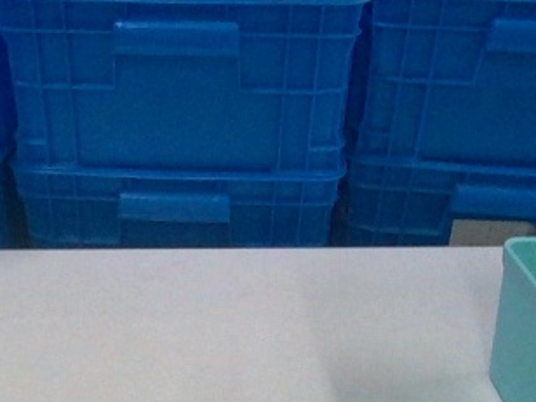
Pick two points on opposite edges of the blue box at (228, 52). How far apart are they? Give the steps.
Actual size ≈ 28.8 cm
Opposite edges: (9, 52), (350, 52)
Apparent size = 350 − 9 = 341 px
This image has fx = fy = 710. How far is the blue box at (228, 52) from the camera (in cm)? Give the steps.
Distance from the camera = focal length × actual size / apparent size = 710 × 28.8 / 341 = 60.0 cm
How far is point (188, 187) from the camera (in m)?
0.647
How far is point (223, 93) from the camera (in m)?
0.607
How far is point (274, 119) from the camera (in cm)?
62.0
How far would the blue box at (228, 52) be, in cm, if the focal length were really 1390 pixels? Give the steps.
Distance from the camera = focal length × actual size / apparent size = 1390 × 28.8 / 341 = 117.4 cm
